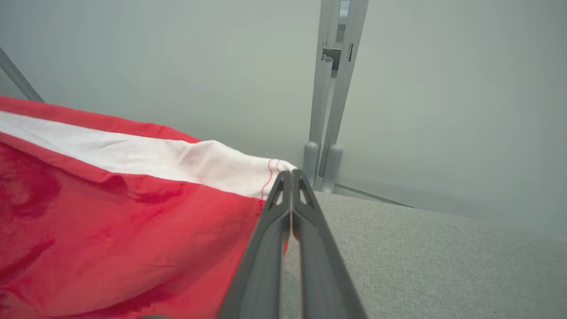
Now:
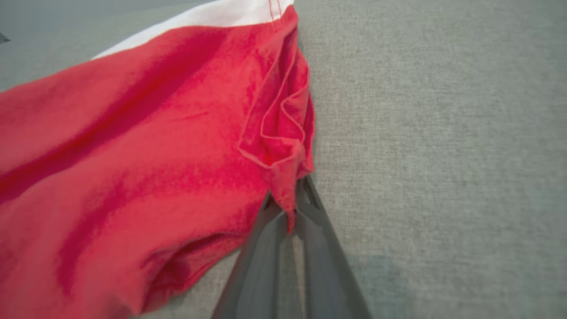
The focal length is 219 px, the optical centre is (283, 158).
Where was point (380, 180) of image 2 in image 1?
out of view
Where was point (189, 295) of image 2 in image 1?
out of view
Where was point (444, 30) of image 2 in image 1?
[374, 288]
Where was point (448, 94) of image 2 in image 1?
out of view
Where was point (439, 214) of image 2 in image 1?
out of view
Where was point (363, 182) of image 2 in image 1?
out of view
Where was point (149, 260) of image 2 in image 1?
out of view
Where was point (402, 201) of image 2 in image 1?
out of view
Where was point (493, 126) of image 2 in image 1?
out of view
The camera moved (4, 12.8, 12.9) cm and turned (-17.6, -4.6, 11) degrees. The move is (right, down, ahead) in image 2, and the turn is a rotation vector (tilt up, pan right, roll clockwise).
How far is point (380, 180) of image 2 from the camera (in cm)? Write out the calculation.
Match in image 1: out of view, so can't triangulate
Estimated depth ≈ 9.8 cm
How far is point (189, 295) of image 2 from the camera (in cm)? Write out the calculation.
Match in image 1: out of view, so can't triangulate
Estimated depth ≈ 8.9 cm
